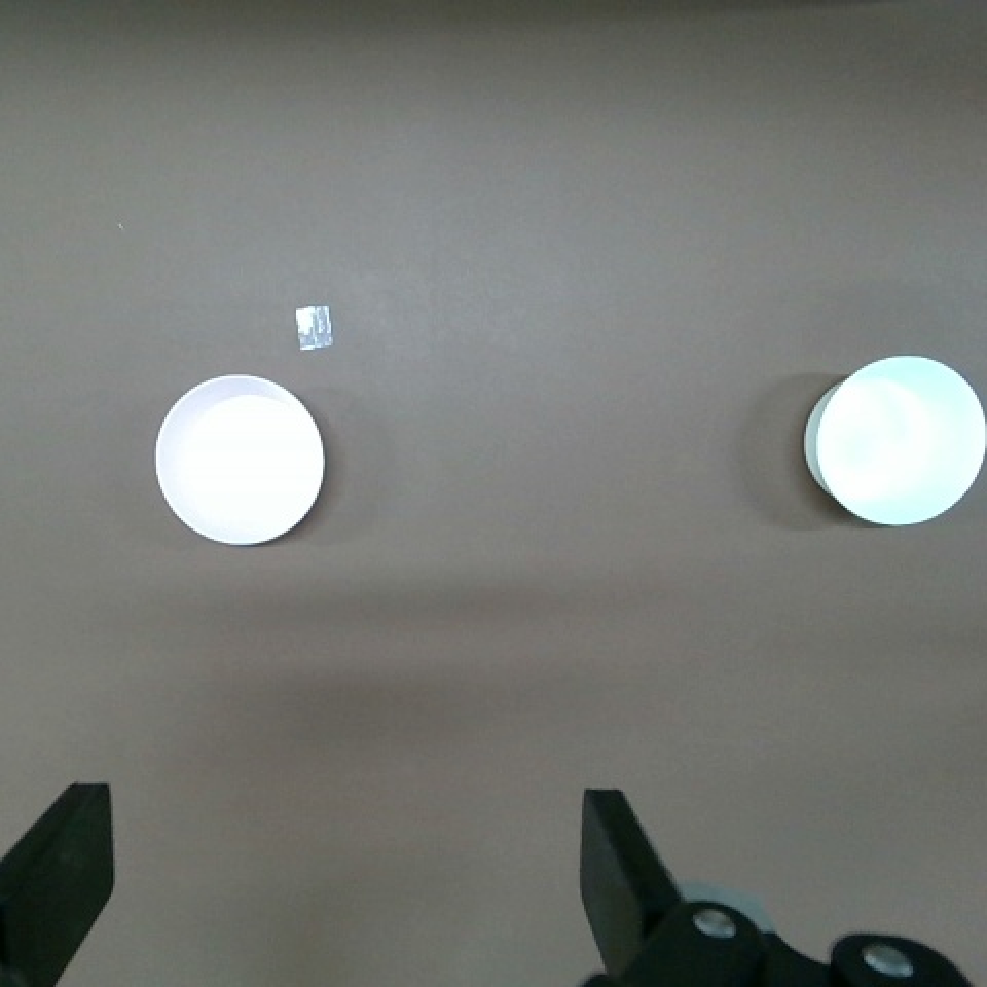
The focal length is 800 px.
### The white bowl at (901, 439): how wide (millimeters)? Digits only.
120

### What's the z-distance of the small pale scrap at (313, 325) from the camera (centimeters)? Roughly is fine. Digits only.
59

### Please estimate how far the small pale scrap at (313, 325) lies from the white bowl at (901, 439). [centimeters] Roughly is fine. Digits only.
44

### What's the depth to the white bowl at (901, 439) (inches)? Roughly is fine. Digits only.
23

